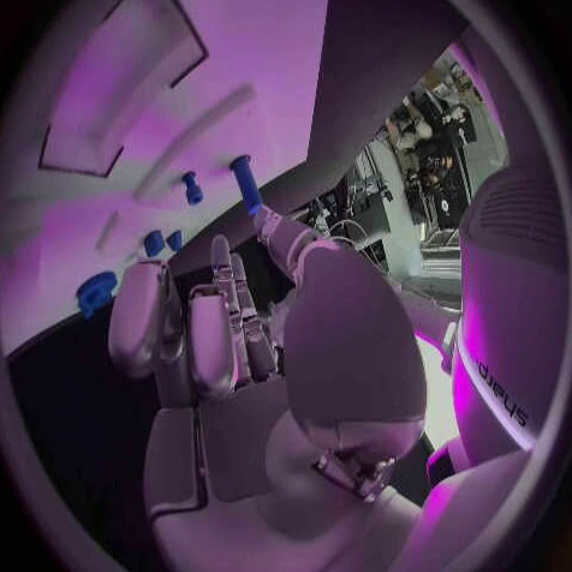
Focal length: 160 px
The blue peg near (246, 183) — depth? It's 5.1 in away.
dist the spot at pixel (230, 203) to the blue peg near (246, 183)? They're about 4.3 in apart.
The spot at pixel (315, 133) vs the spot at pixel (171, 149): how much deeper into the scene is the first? About 3.5 in.
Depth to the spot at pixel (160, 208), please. 4.6 in or so.
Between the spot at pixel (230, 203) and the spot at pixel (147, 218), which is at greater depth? Looks like the spot at pixel (230, 203).
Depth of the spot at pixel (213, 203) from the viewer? Roughly 7.3 in from the viewpoint.
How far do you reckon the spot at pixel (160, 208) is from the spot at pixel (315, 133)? Around 7.3 in.
